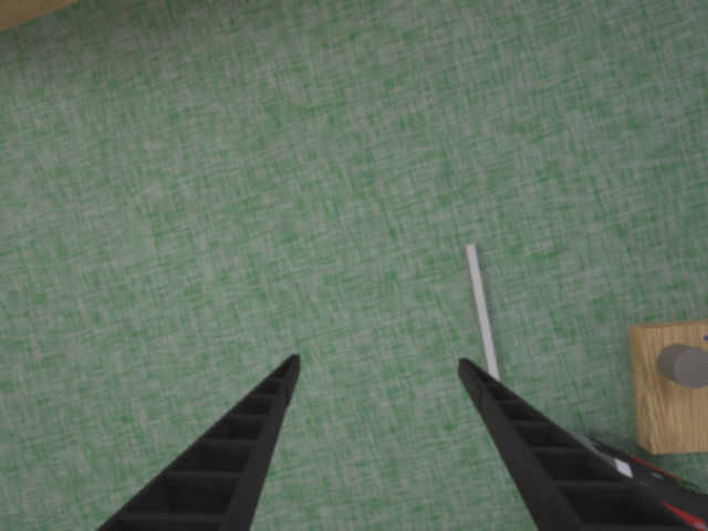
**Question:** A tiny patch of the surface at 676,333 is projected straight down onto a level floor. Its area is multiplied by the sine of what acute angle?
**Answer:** 89 degrees

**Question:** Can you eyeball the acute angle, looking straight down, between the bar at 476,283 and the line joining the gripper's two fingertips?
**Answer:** 78 degrees

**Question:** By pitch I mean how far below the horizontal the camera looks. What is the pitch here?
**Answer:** 85 degrees

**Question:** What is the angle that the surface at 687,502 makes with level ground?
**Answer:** 44 degrees

